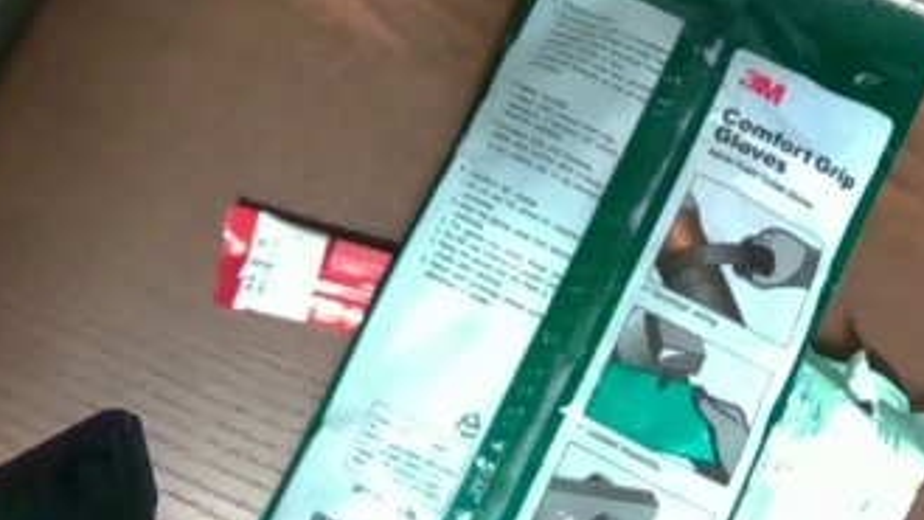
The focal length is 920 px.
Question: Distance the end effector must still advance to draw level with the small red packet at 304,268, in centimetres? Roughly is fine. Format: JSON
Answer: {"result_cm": 18}

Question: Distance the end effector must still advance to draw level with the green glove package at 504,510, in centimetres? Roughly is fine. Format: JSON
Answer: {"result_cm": 13}

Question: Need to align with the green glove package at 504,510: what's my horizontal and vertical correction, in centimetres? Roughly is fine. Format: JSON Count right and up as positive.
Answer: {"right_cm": -2, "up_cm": -15}

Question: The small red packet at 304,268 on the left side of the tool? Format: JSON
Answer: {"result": true}

